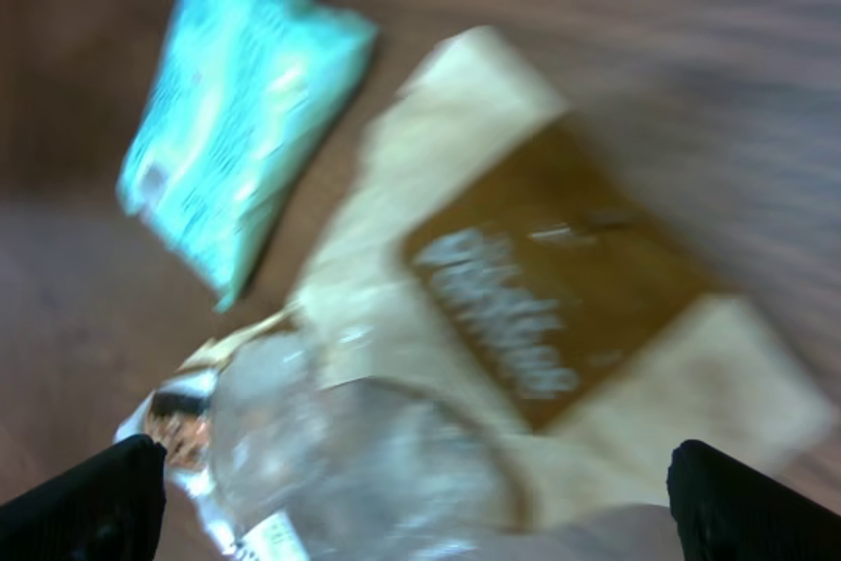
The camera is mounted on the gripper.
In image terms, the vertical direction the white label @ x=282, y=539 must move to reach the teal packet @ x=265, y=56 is up.
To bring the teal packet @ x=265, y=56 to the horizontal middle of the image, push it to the right.
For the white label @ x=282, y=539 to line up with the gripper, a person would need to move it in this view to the right.
